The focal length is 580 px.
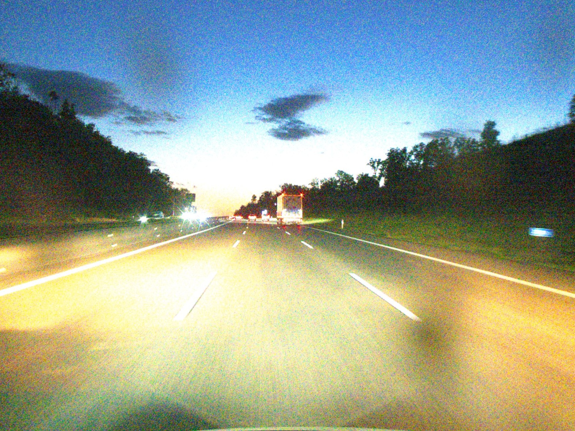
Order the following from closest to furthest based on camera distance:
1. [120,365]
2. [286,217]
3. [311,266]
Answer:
[120,365], [311,266], [286,217]

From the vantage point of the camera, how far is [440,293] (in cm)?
1071

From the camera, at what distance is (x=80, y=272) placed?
45.3 ft

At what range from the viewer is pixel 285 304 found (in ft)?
30.8

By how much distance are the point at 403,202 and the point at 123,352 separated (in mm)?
59969

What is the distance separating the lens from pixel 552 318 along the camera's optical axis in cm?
832

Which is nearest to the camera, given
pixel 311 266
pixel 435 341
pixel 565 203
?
pixel 435 341

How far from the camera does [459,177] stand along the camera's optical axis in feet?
188

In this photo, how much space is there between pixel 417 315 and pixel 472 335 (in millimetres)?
1293

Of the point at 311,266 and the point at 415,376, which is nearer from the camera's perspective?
the point at 415,376

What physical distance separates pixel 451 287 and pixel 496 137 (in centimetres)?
7390

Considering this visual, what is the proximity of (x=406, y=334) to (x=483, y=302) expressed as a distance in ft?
10.8

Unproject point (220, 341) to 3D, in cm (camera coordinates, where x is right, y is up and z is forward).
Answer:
(-77, -138, 666)

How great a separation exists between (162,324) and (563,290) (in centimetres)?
716

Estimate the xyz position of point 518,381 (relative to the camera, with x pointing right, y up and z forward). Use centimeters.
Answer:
(208, -142, 525)

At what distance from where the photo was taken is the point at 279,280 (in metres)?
12.6

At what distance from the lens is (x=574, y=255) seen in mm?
19768

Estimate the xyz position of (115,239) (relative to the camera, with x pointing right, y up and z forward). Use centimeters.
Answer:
(-717, -94, 2404)

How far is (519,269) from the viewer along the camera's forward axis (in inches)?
599

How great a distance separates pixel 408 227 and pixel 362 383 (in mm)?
42019

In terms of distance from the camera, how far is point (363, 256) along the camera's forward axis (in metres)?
19.1

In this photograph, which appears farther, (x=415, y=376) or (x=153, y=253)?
(x=153, y=253)

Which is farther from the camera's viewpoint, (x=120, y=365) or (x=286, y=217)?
(x=286, y=217)
